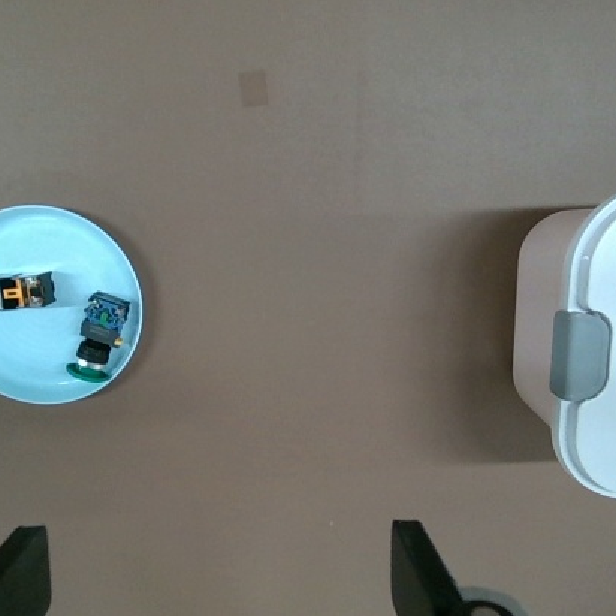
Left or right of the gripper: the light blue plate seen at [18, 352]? Left.
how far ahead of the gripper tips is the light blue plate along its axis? 15.2 inches.
